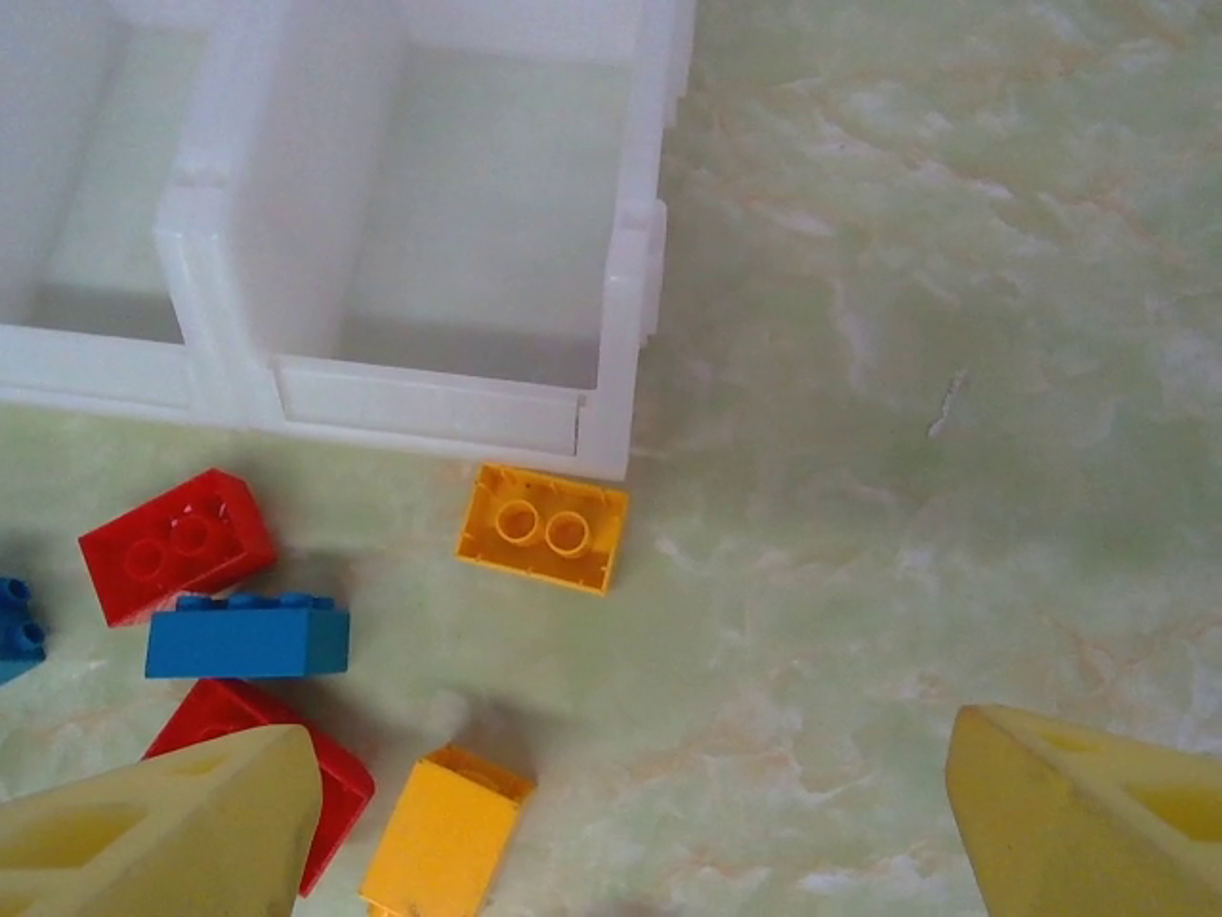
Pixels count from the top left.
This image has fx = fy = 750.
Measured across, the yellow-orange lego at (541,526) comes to 3.1 cm.
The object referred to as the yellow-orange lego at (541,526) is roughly 4.8 cm long.
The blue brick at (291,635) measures 2.3 cm across.
